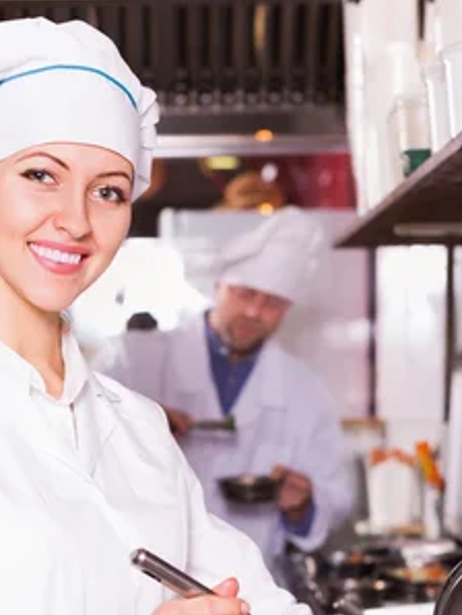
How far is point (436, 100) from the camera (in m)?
1.979
